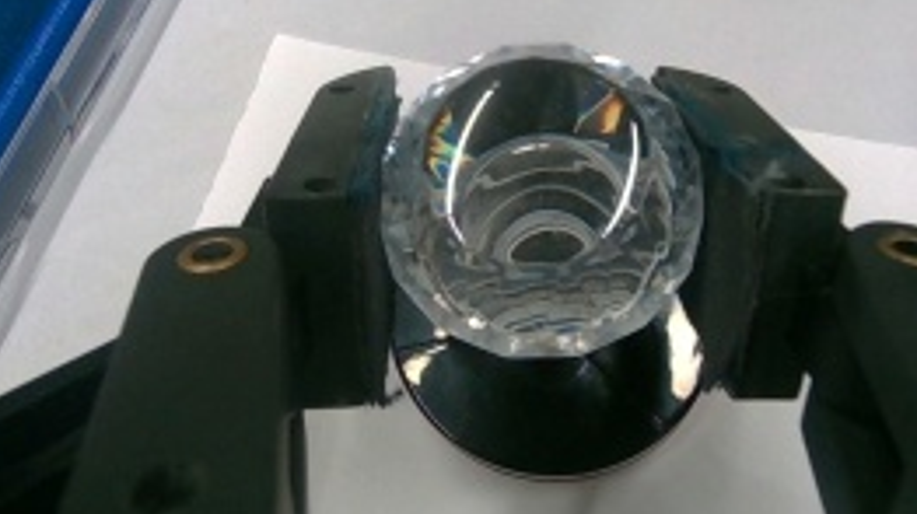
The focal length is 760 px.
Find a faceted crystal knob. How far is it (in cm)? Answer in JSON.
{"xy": [540, 162], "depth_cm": 9.0}
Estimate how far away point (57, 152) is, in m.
0.156
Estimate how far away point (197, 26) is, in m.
0.171
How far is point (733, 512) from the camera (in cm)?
12.1
